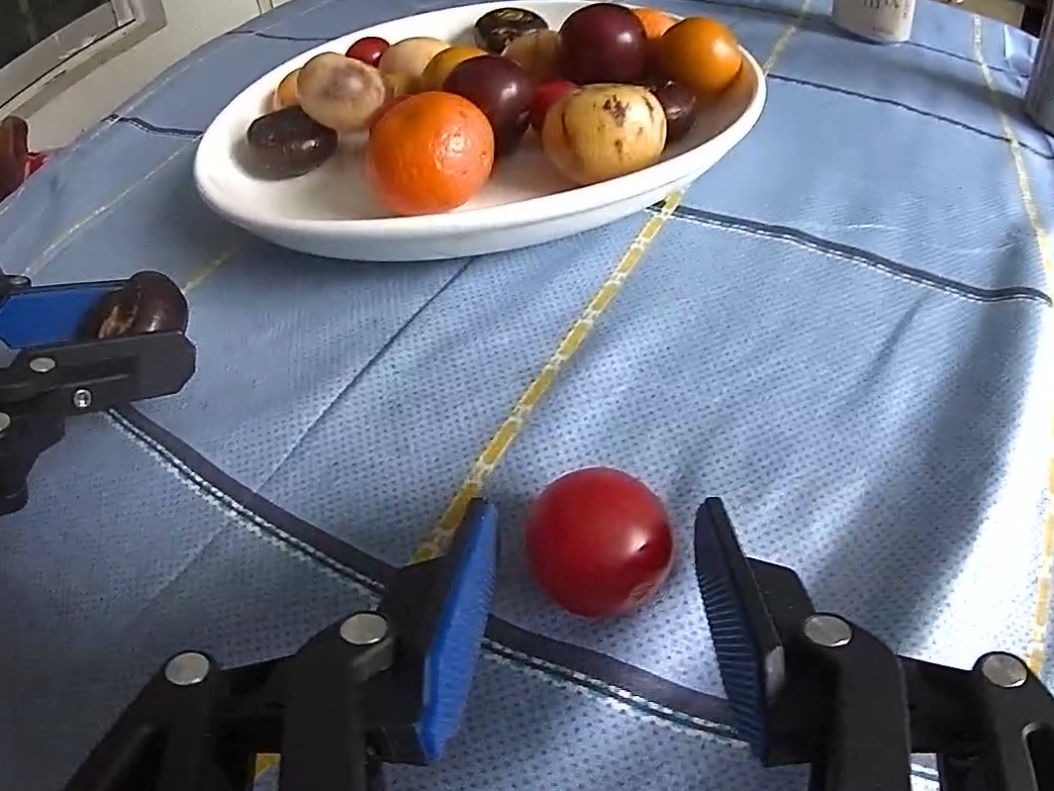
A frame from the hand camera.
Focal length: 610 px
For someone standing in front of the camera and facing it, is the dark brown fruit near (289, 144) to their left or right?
right
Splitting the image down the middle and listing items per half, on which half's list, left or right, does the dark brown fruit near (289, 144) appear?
left
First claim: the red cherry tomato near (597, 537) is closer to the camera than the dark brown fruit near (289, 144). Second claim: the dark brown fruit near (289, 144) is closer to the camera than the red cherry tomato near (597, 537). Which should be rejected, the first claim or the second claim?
the second claim
